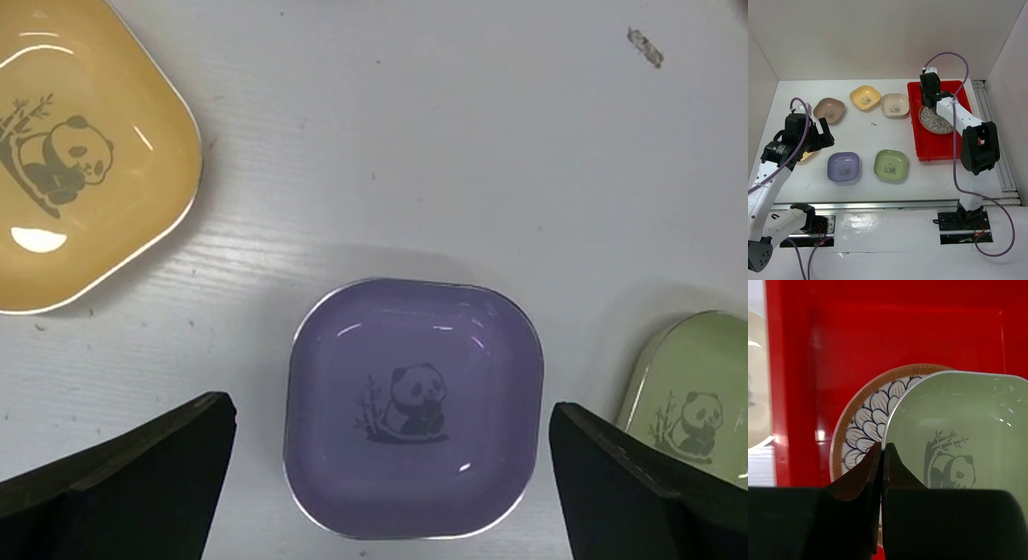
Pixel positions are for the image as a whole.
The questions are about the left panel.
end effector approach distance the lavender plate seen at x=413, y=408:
112 mm
